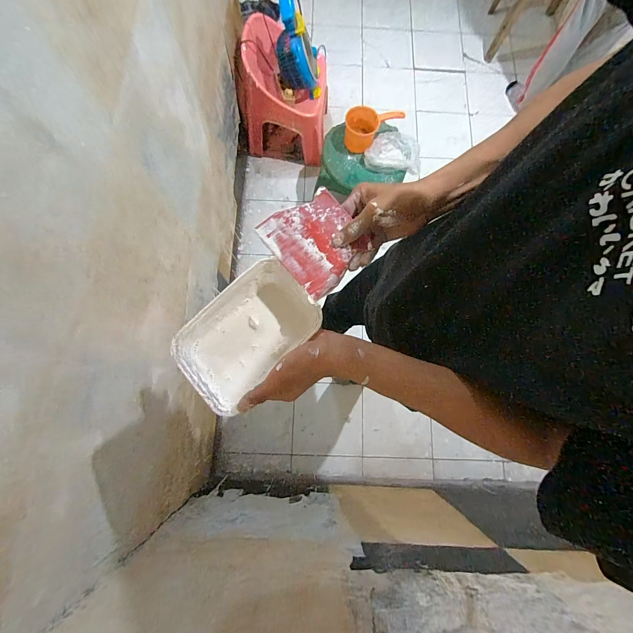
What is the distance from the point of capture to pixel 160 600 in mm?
513

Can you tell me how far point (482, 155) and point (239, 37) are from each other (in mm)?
1216

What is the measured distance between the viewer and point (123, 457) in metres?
0.60

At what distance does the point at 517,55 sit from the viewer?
1662mm

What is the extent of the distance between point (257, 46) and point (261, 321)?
4.222 feet

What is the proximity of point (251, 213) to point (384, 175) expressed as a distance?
0.62 meters

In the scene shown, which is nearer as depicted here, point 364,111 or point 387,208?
point 387,208

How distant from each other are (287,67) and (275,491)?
5.395 ft

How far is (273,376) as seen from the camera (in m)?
0.33

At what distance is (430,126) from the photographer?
159.9 centimetres

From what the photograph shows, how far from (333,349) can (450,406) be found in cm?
14.4

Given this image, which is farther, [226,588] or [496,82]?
[496,82]

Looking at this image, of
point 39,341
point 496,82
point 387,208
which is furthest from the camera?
point 496,82

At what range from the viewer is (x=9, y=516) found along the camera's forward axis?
0.37 meters

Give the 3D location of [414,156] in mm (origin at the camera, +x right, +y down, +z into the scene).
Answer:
(398, -652, 1226)

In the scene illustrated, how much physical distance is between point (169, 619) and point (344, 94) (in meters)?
2.11

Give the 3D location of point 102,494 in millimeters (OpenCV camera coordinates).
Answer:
(-387, 322, 545)

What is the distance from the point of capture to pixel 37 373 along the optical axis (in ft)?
1.31

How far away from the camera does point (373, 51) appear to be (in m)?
1.67

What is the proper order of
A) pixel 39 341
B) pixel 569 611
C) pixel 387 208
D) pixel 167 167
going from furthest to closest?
pixel 167 167, pixel 569 611, pixel 39 341, pixel 387 208

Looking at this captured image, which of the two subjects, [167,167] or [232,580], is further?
[167,167]

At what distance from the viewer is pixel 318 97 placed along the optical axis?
1284 mm

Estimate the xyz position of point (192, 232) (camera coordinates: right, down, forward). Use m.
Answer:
(-0.360, -0.246, 0.877)
